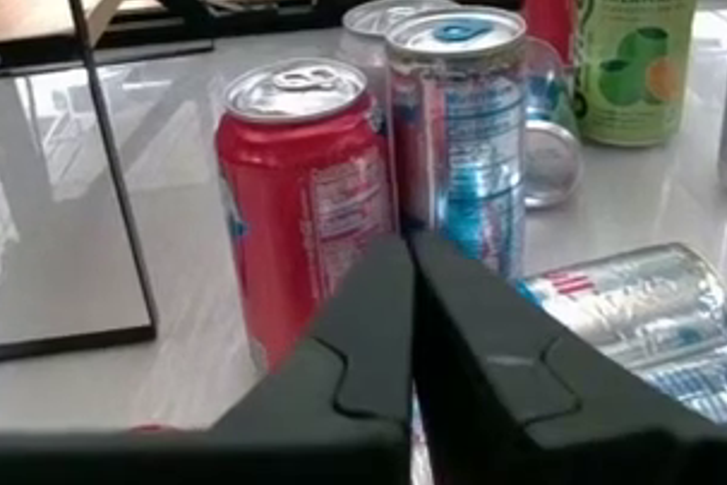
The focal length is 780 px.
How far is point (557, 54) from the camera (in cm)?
48.2
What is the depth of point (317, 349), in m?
0.074
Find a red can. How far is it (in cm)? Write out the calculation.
Location: (303, 212)
Opposite edges: (231, 222), (389, 196)
Apparent size = sqrt((389 - 231)**2 + (222 - 196)**2) = 160 px
Actual size ~ 5.8 cm
Distance = focal length * actual size / apparent size = 780 * 5.8 / 160 = 28.3 cm
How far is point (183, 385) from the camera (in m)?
0.333
